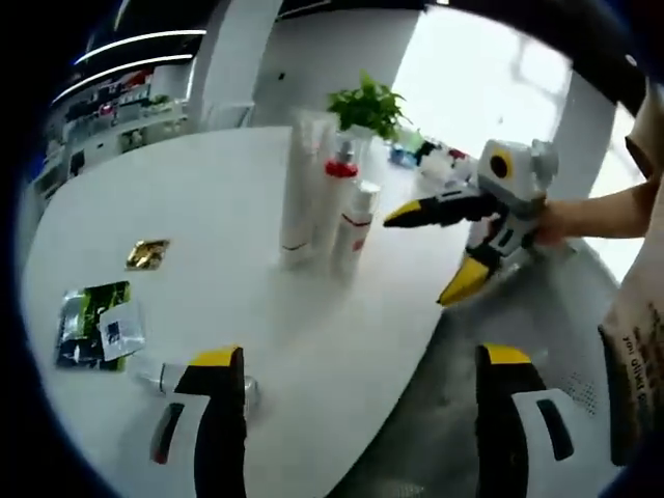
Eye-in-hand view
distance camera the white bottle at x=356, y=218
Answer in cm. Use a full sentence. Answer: From the lens, the white bottle at x=356, y=218 is about 23.3 cm away.
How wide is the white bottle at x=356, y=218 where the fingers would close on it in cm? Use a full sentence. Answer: Side to side, the width of the white bottle at x=356, y=218 is about 3.4 cm.
